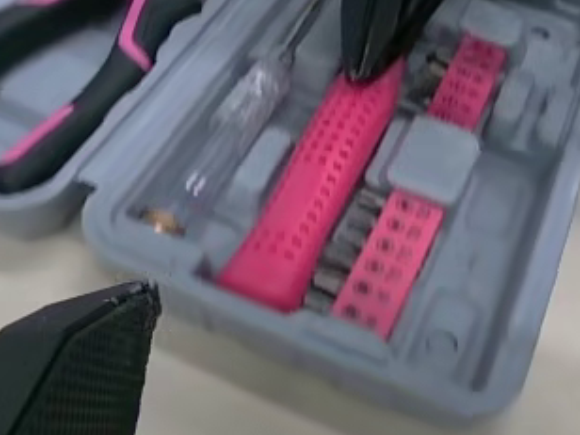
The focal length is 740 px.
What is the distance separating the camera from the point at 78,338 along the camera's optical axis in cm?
7.5

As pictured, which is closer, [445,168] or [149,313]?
[149,313]

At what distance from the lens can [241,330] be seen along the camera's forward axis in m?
0.183

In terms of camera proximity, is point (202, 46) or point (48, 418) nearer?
point (48, 418)

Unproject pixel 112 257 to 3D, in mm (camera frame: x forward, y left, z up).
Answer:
(187, 44, -10)

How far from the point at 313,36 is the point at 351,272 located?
0.301 feet

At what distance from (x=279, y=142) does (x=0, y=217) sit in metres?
0.079

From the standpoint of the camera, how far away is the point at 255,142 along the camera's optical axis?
0.738 feet

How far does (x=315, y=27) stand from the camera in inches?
9.91

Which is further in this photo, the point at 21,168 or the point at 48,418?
the point at 21,168

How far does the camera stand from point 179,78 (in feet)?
0.758

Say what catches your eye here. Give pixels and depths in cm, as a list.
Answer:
- grey plastic tool case [503,336]: 18.0 cm

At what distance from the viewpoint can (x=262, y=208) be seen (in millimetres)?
211

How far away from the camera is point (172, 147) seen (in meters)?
0.214

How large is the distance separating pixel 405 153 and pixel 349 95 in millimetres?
26

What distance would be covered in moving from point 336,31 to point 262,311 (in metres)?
0.113

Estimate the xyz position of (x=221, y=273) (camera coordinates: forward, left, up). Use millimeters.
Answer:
(189, 17, -14)

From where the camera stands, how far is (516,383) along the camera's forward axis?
0.559ft
